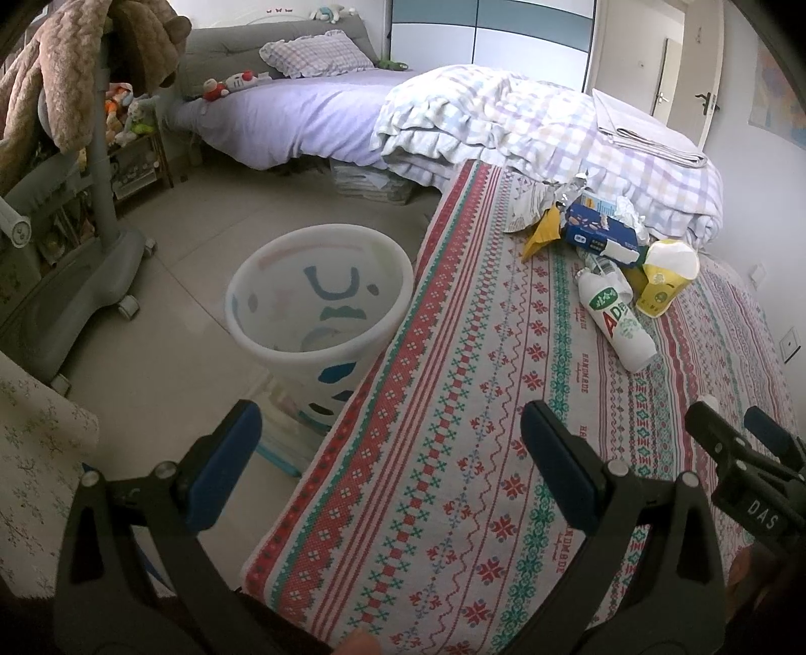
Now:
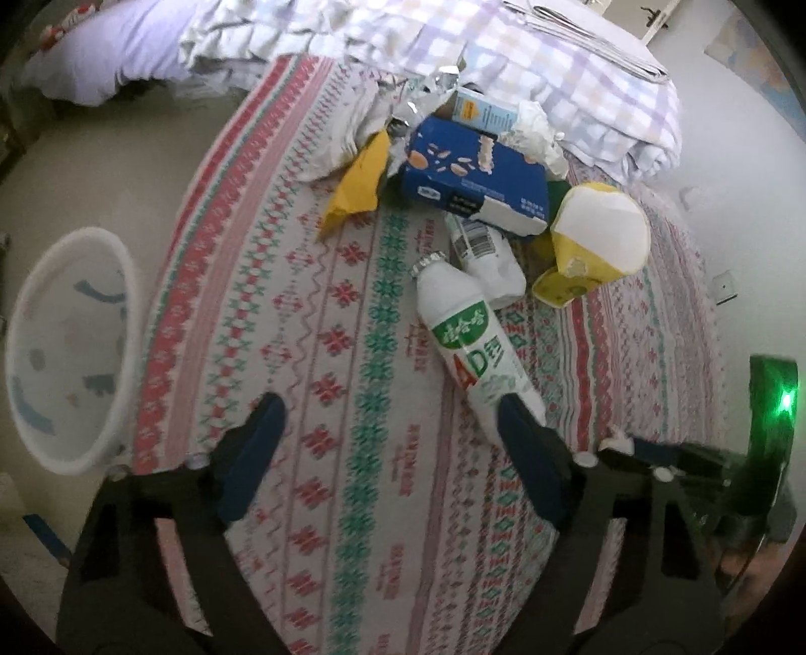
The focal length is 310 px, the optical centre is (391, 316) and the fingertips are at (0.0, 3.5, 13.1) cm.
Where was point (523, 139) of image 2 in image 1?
[621, 217]
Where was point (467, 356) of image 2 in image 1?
[610, 310]
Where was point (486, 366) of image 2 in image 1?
[621, 314]
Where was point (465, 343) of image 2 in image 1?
[608, 304]
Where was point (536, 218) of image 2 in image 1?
[633, 251]
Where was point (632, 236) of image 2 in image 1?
[689, 262]
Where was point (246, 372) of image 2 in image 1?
[491, 311]
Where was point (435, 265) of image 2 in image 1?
[587, 273]
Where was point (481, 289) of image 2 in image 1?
[610, 288]
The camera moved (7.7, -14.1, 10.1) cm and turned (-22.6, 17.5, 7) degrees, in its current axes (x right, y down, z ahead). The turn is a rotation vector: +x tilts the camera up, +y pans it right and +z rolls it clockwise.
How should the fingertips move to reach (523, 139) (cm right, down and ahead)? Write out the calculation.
Match in image 1: (621, 217)
Lens distortion: too large to triangulate
Estimated depth ≈ 19.7 cm
Right of the camera ≈ 10.3 cm
Down from the camera ≈ -13.8 cm
From the fingertips = (right, down, depth) - fingertips = (10.3, -13.8, 19.7) - (0.0, 3.5, 13.1) = (10.3, -17.3, 6.6) cm
Would the fingertips close on that exact spot? no
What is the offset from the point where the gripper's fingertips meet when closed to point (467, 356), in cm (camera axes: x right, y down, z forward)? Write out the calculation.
Match in image 1: (610, 310)
Lens distortion: noticeable, but triangulation still works here
Without the rotation = (610, 310) rotated by (22.6, -17.5, -7) degrees = (494, 170)
Shift in y = 170 - 356 = -186 px
Pixels from centre = 170 - 316 = -146 px
Depth = (focal length · move down - pixels from centre · move ahead) / shift = (310 · (-14.1) - (-146) · 10.1) / (-186) = (-4371 - (-1474.6)) / (-186) = -2896.4 / (-186) = 15.6 cm
Right of the camera ≈ 4.0 cm
Down from the camera ≈ 2.1 cm
From the fingertips = (right, down, depth) - fingertips = (4.0, 2.1, 15.6) - (0.0, 3.5, 13.1) = (4.0, -1.4, 2.5) cm
Would the fingertips close on that exact spot? no
